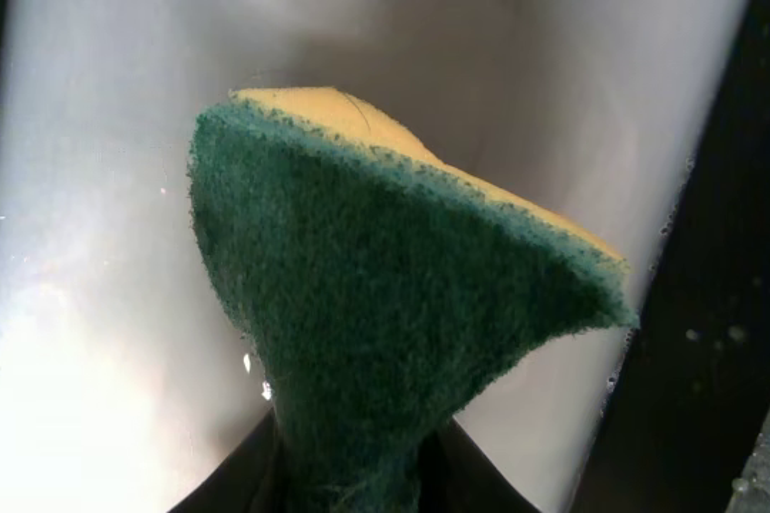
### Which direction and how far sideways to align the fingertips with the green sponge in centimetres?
right 0.6

